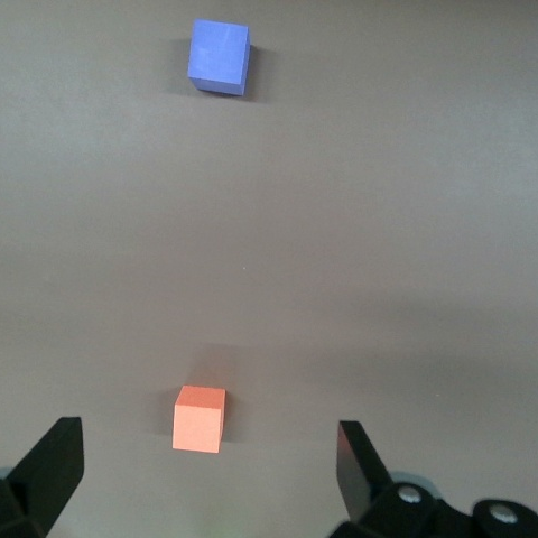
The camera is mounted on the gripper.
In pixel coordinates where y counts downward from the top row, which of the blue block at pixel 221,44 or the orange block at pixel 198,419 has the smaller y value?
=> The blue block
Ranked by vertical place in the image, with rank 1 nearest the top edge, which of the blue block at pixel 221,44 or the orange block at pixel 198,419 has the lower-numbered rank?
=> The blue block
